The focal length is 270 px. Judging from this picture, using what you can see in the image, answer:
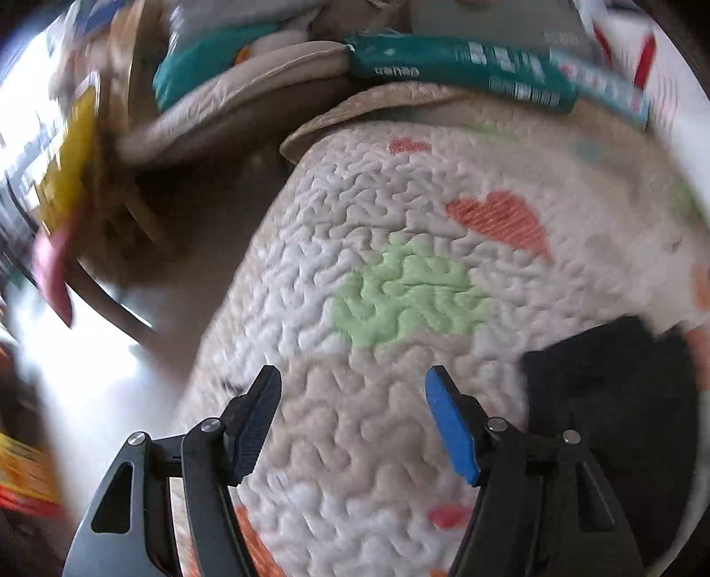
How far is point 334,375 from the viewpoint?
0.500 ft

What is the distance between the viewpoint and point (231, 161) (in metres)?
0.96

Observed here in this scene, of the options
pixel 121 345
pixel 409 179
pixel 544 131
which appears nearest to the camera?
pixel 409 179

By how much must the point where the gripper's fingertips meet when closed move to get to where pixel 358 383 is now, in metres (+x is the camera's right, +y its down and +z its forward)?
(0.004, 0.013, 0.018)

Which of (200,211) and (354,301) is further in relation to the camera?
(200,211)

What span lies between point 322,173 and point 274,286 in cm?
13.5

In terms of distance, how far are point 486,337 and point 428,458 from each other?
80 millimetres

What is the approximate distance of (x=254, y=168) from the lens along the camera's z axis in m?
0.90

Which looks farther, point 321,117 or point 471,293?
point 321,117

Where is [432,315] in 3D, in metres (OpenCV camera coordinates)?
(0.049, 0.011, 0.164)

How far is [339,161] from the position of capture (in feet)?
0.84

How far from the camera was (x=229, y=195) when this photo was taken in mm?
832

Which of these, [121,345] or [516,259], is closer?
[516,259]

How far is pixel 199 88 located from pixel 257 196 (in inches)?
20.74

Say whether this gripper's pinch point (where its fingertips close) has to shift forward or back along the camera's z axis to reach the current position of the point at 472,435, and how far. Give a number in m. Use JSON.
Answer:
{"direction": "back", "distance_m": 0.063}

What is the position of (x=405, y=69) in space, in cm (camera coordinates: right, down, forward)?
(7.0, -30.5, 26.6)

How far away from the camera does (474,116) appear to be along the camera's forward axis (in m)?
0.28

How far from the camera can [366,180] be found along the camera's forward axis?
231 mm

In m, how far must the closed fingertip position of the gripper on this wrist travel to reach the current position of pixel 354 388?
0.02

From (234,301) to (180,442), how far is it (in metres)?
0.16

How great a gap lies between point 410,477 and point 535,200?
250mm

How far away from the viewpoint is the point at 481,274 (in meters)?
0.17

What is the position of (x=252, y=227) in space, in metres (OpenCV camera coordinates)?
(-0.288, -0.205, 0.731)

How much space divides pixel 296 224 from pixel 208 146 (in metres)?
0.27

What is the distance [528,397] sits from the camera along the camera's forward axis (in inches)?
5.25

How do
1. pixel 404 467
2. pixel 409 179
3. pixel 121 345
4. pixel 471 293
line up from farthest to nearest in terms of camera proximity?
pixel 121 345 > pixel 409 179 > pixel 471 293 > pixel 404 467

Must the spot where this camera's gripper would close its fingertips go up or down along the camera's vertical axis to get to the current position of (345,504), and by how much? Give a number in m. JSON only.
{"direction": "down", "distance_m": 0.075}
